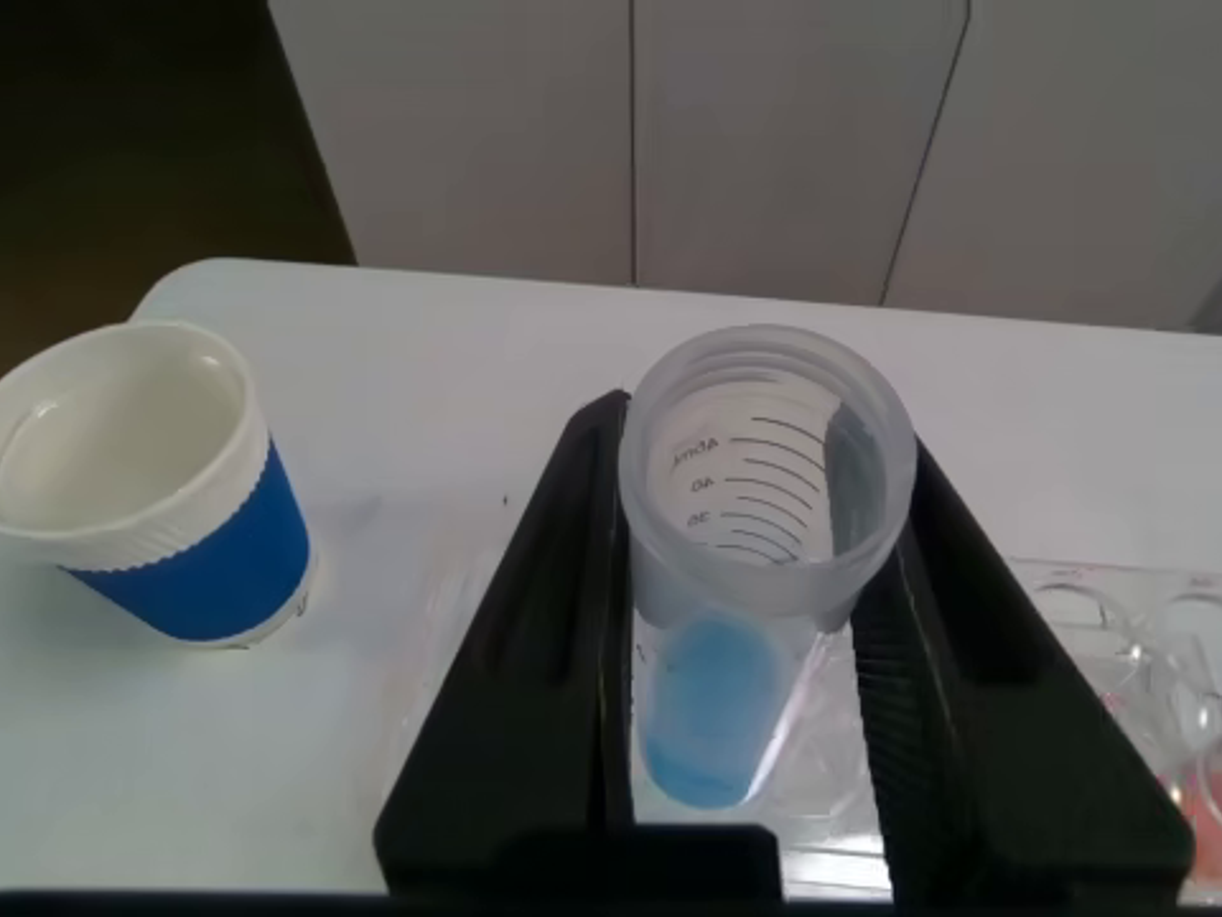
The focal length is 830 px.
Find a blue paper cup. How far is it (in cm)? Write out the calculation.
Position in the image: (115, 462)
Opposite edges: (92, 585), (231, 348)
Size in the image = sqrt((231 - 92)**2 + (585 - 348)**2) = 275 px
Actual size ~ 7.6 cm
Depth = focal length * actual size / size in the image = 830 * 7.6 / 275 = 22.9 cm
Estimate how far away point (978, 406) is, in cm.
34.4
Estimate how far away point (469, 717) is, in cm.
7.4
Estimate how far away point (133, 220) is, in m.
1.600
